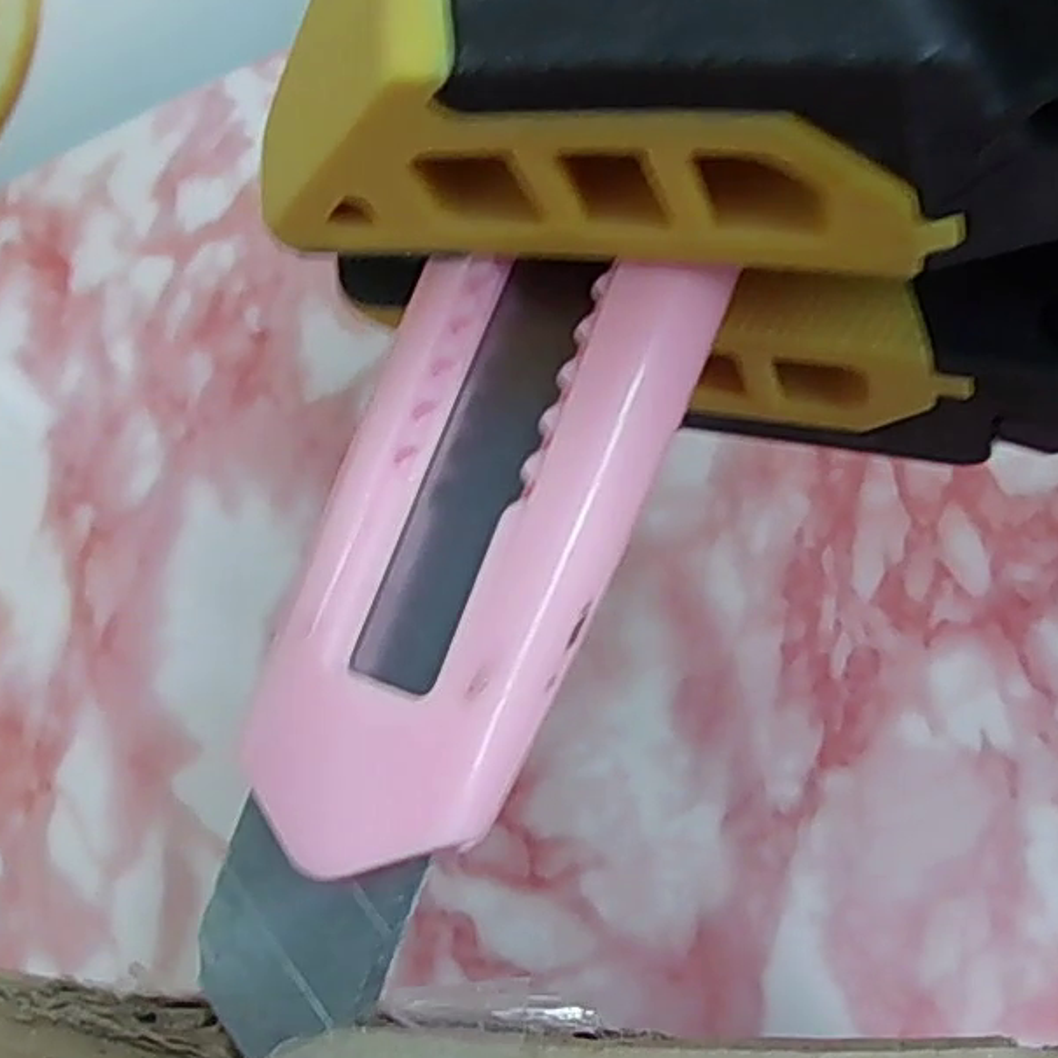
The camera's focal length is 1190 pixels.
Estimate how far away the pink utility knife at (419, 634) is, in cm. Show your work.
Physical span ≈ 2.4 cm
Edge pixels: (299, 585), (556, 690)
Span in the image = √((556 − 299)² + (690 − 585)²) = 278 px
Distance = focal length × physical span / span in the image = 1190 × 2.4 / 278 = 10.3 cm
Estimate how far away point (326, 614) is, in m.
0.100
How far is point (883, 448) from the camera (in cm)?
12.1
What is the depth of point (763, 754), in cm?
26.1
